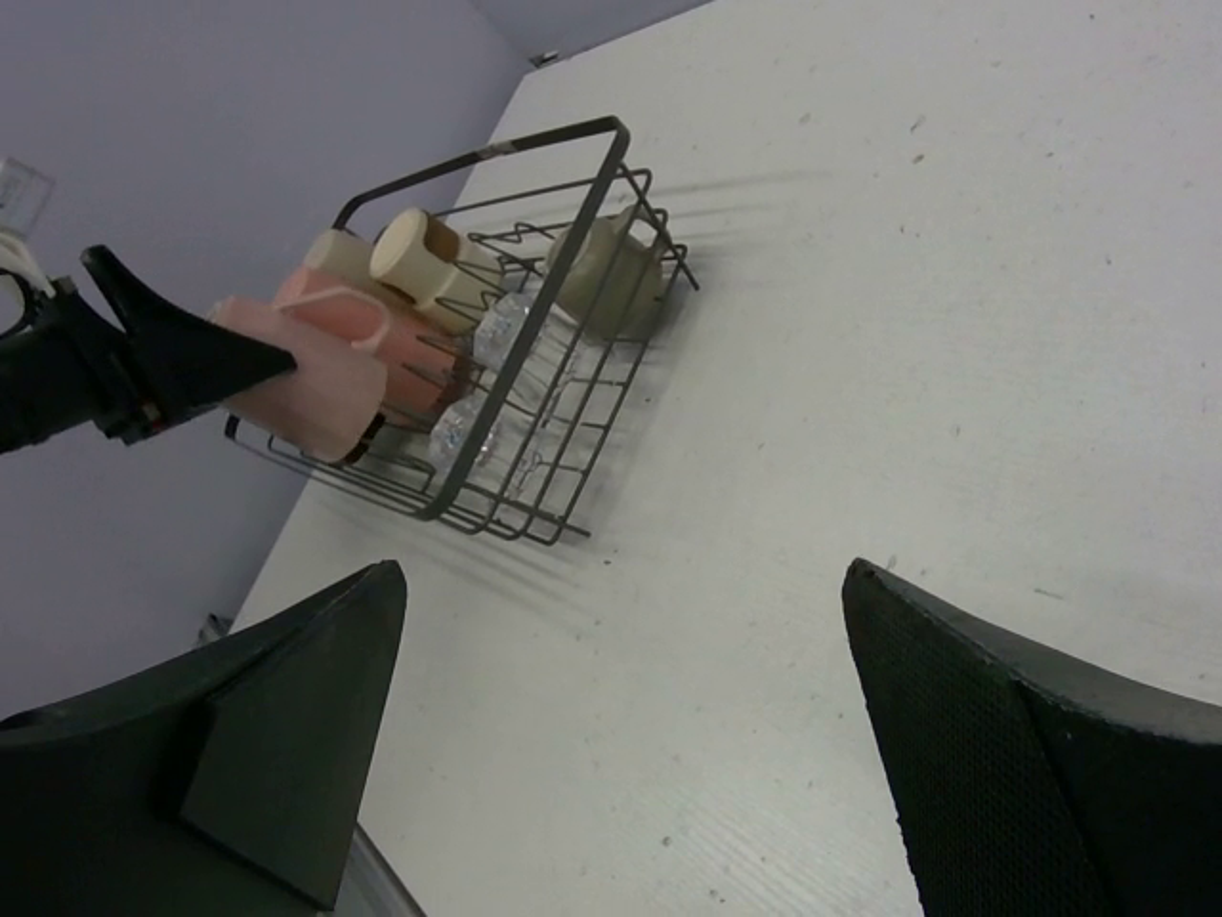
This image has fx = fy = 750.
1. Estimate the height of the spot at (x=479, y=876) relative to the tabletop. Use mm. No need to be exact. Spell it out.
Zero millimetres.
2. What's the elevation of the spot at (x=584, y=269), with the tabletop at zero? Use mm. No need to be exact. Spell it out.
Seventy-five millimetres.
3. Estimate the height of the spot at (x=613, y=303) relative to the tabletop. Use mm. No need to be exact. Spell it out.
Forty-eight millimetres.
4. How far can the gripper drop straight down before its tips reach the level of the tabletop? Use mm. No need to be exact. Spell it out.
One hundred ninety-six millimetres.
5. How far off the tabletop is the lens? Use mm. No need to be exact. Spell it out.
Three hundred millimetres.
